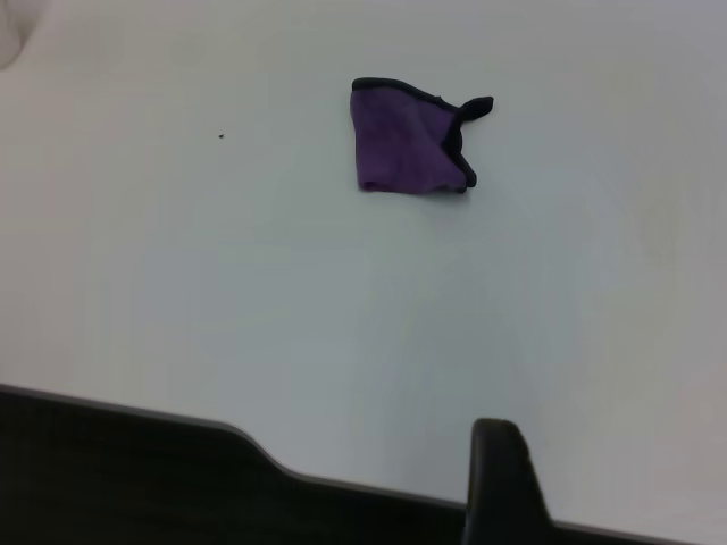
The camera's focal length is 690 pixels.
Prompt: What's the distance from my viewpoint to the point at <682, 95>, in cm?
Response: Maybe 65.5 cm.

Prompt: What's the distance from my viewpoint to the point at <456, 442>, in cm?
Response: Maybe 48.2 cm.

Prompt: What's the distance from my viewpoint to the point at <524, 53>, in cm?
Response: Maybe 67.1 cm.

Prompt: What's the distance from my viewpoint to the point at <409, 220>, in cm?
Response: Maybe 56.9 cm.

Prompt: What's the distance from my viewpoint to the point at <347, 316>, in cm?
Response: Maybe 52.4 cm.

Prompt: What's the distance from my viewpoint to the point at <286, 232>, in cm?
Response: Maybe 55.7 cm.

